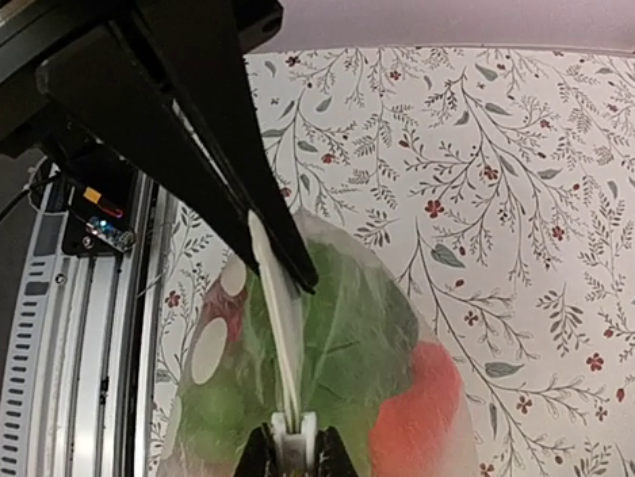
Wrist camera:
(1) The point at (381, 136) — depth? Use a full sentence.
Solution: The point at (381, 136) lies at roughly 0.465m from the camera.
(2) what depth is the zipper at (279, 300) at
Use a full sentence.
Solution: The zipper at (279, 300) appears at a camera distance of 0.104m.
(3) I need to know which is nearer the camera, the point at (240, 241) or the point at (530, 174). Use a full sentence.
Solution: In this photo, of the point at (240, 241) and the point at (530, 174), the one closer to the camera is the point at (240, 241).
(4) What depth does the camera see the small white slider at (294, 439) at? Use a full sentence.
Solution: The small white slider at (294, 439) sits 0.090m from the camera.
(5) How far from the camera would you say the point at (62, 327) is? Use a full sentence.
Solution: From the viewpoint of this photo, the point at (62, 327) is 0.379m away.
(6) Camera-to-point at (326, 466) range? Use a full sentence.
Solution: The distance from the camera to the point at (326, 466) is 0.079m.
